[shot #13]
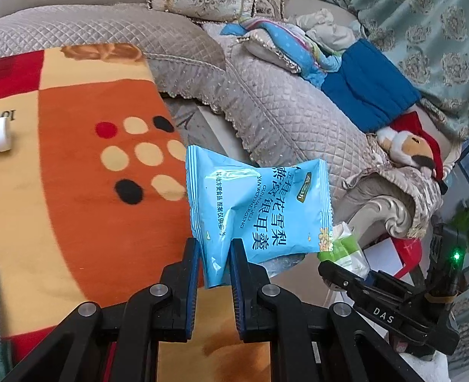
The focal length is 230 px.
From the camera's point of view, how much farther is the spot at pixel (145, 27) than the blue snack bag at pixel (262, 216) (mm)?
roughly 651 mm
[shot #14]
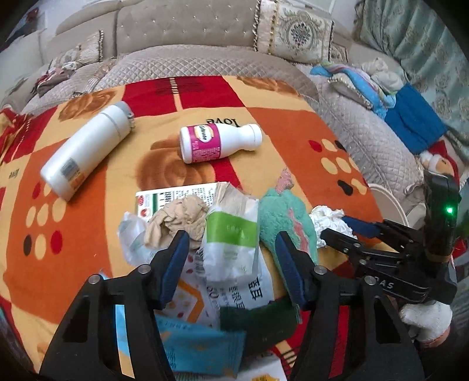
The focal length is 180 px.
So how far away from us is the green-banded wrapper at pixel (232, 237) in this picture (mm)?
roughly 133 mm
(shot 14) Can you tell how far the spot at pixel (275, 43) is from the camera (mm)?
roughly 989 mm
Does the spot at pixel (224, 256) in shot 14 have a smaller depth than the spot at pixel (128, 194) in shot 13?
yes
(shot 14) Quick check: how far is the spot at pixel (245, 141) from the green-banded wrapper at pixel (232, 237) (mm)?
roughly 149 mm
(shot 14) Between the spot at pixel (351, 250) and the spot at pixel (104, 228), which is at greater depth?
the spot at pixel (104, 228)
